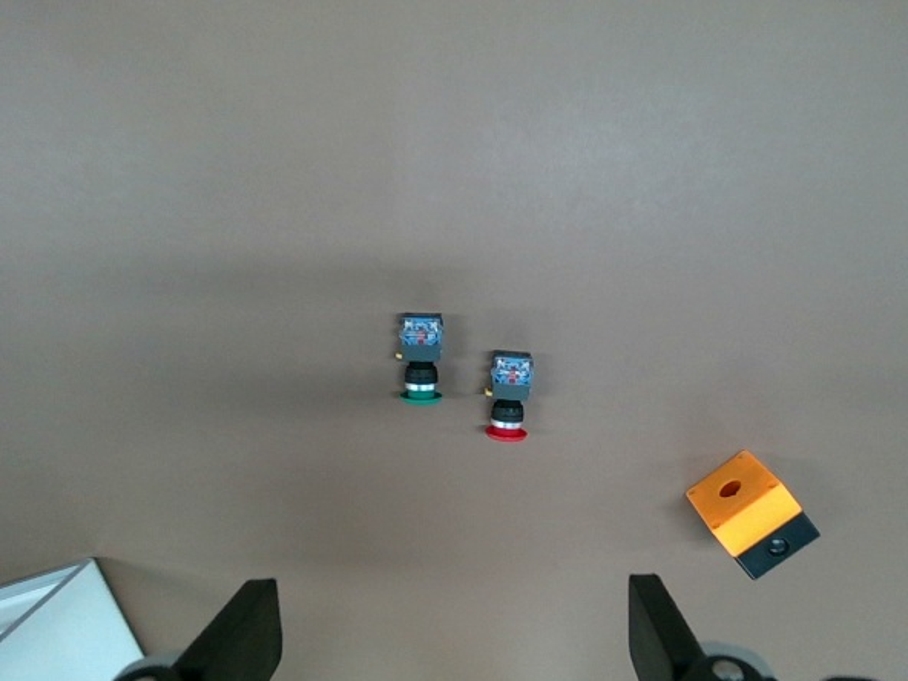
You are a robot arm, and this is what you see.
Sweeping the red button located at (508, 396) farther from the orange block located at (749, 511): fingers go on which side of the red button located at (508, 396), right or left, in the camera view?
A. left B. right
B. right
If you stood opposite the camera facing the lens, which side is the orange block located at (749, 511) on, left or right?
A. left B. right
A. left
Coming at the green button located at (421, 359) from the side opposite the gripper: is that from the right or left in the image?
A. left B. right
A. left
